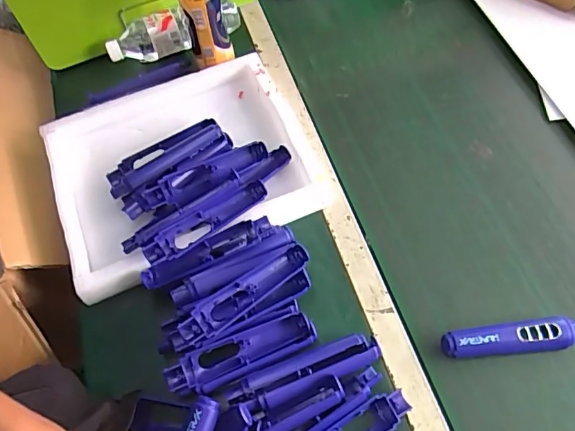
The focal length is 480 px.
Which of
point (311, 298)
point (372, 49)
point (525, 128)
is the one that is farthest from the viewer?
point (372, 49)

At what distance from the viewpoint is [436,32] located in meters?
0.858

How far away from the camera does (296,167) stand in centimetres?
69.2

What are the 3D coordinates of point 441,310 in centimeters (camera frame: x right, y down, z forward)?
(19.4, 11.9, 60.8)

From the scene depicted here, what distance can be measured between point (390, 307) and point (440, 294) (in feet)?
0.222

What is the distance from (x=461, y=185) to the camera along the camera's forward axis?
2.280ft

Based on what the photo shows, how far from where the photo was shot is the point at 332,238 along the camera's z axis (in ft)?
2.163

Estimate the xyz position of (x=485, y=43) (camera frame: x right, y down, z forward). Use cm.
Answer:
(34.4, -30.0, 83.9)

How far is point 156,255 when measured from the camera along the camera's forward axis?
60.9 cm

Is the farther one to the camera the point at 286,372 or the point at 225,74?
the point at 225,74

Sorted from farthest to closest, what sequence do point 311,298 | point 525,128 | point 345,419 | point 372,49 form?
point 372,49
point 525,128
point 311,298
point 345,419

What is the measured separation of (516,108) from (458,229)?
0.773 ft

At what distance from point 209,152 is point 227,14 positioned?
1.026ft

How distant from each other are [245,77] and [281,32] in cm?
33.8

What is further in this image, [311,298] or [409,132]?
[409,132]

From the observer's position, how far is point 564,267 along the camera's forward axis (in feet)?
2.099

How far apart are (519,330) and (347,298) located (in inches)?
8.21

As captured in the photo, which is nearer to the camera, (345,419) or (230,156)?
(345,419)

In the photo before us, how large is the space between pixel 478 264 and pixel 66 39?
76.5cm

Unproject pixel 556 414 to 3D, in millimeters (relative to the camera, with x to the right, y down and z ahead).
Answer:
(310, 230, 555)

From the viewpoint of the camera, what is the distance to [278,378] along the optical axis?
21.66 inches

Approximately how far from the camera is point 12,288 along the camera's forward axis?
0.619 meters

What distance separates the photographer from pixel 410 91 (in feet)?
2.611
